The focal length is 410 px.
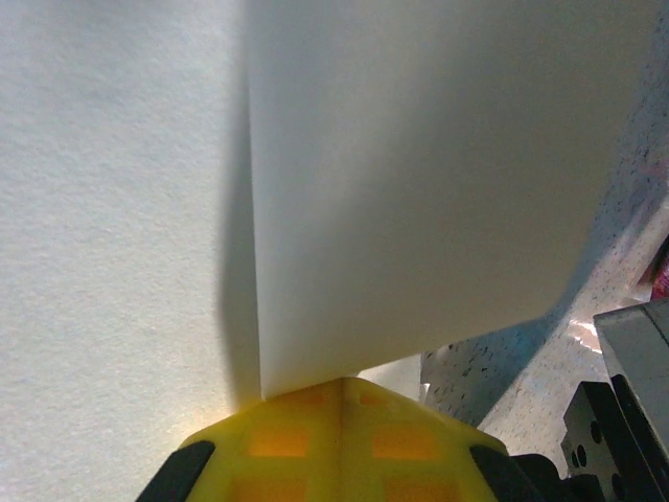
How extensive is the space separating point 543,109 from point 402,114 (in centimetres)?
4.9

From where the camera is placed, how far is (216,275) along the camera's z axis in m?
0.063

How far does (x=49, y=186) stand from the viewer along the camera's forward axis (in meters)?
0.046

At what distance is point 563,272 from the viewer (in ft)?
0.498

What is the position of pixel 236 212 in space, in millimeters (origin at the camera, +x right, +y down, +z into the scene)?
(-15, -6, 61)

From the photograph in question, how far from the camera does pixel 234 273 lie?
0.212 ft

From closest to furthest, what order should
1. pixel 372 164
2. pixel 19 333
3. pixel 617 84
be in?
pixel 19 333 → pixel 372 164 → pixel 617 84

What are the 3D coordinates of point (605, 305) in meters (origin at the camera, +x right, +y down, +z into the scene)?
(0.139, 0.029, 0.207)

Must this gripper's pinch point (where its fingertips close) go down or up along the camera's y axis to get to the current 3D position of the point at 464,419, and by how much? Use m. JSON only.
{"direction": "down", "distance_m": 0.029}

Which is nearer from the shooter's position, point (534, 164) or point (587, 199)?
point (534, 164)

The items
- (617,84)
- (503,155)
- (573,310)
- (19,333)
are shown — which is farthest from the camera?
(573,310)

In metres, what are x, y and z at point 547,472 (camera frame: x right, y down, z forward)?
(0.063, 0.066, 0.119)

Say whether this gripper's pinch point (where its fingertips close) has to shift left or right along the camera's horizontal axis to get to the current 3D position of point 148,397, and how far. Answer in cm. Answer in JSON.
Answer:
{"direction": "left", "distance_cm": 3.1}

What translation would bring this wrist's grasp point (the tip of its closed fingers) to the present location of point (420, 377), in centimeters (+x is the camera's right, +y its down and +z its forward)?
(2.3, 0.2, 2.3)

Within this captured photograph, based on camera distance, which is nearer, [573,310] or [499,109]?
[499,109]

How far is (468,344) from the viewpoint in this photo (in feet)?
0.417

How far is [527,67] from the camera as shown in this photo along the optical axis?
3.50 inches

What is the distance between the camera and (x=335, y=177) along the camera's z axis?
6.8 cm

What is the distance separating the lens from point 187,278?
60 millimetres

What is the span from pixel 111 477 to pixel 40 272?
0.039 metres

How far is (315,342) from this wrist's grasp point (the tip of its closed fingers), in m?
0.020

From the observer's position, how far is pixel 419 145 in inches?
3.06

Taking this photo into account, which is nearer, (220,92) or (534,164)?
(220,92)

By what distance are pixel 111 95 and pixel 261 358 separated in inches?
1.92

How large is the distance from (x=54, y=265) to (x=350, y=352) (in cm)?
5.9

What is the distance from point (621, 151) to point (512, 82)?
81 mm

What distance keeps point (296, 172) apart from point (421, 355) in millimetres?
69
